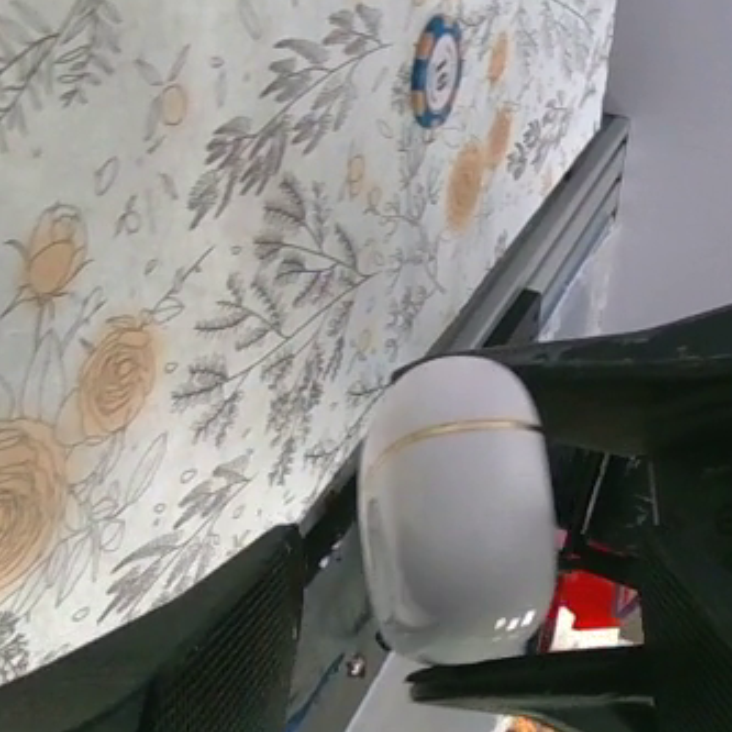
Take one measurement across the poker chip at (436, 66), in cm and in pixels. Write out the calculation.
Real size ≈ 3.7 cm
Endpoints: (436, 16), (436, 124)
Apparent size = 124 - 16 = 108 px
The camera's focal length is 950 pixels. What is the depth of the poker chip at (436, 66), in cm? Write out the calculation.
Distance = focal length · real size / apparent size = 950 · 3.7 / 108 = 32.5 cm
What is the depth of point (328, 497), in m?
0.363
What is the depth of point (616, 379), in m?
0.160
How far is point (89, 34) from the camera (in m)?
0.185
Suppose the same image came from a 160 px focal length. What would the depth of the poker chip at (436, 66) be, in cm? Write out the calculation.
Distance = focal length · real size / apparent size = 160 · 3.7 / 108 = 5.5 cm
